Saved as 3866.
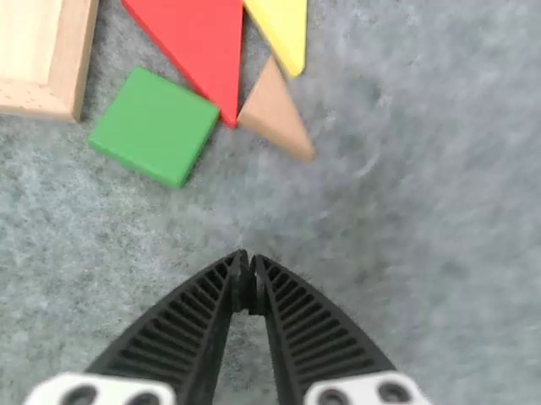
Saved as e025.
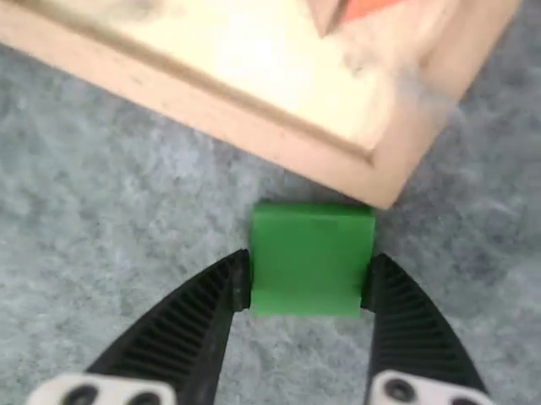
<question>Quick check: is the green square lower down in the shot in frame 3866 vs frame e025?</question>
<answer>no</answer>
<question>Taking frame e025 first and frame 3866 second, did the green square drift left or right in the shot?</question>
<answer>left</answer>
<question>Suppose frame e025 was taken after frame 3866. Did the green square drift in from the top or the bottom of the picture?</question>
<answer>the top</answer>
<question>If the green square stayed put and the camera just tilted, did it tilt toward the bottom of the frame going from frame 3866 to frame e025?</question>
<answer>no</answer>
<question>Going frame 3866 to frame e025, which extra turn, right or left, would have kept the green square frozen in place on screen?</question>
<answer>right</answer>
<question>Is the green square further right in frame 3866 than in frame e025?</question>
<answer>no</answer>
